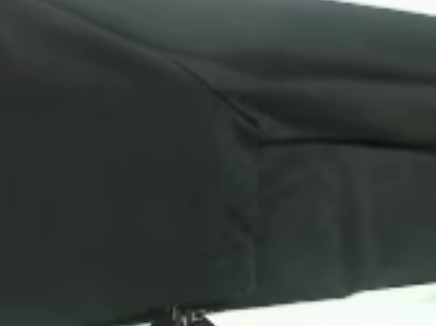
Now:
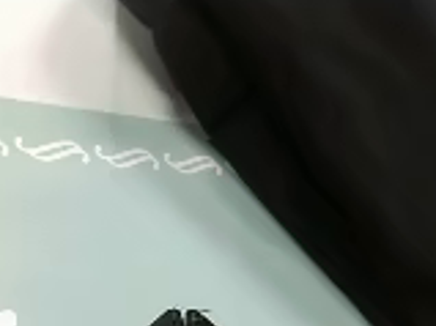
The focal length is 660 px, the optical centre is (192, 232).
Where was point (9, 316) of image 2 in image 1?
out of view
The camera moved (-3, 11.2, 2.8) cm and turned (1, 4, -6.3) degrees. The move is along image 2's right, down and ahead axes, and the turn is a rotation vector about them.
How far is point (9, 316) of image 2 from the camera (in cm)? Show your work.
In image 1: out of view, so can't triangulate
Estimated depth: about 26.8 cm
